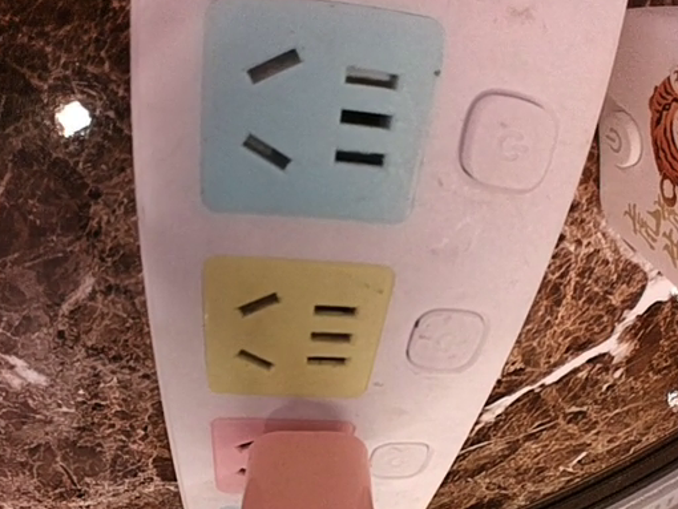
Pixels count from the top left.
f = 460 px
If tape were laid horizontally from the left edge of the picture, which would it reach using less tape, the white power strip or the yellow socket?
the yellow socket
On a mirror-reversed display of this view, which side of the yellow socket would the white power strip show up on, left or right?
left
